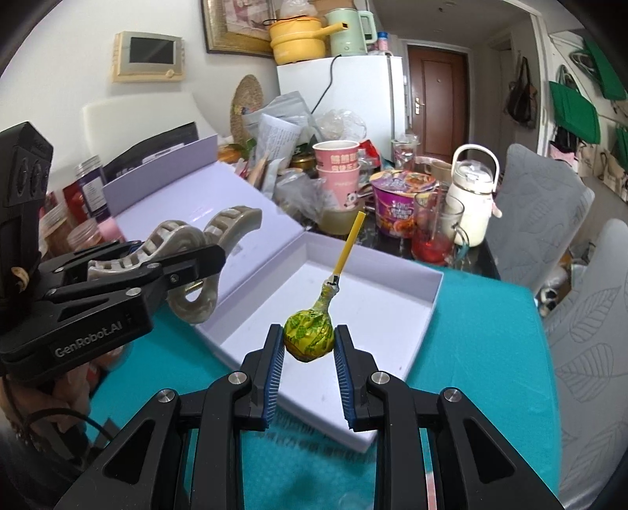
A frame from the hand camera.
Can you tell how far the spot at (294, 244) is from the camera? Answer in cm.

36.7

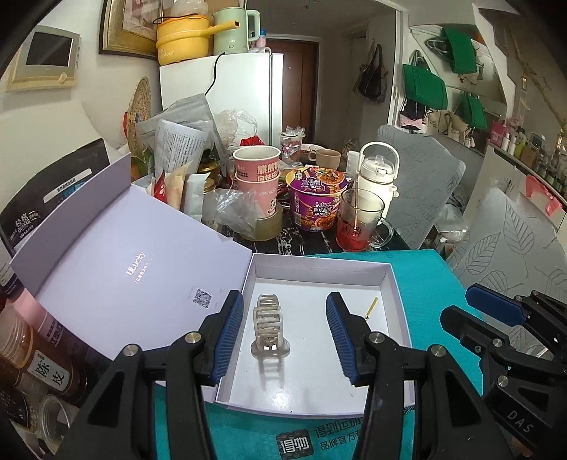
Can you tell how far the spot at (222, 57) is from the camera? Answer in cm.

59.8

